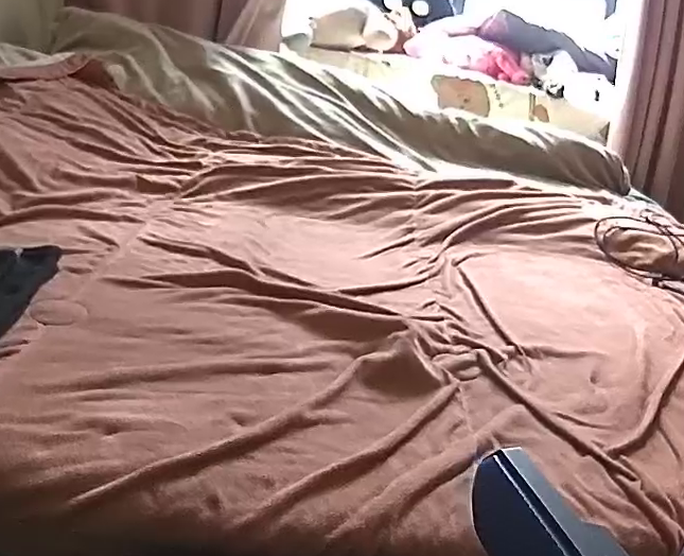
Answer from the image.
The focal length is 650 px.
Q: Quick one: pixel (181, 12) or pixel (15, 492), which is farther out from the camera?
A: Pixel (181, 12).
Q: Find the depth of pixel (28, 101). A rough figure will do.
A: Around 101 cm.
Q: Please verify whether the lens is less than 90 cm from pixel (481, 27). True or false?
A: False.
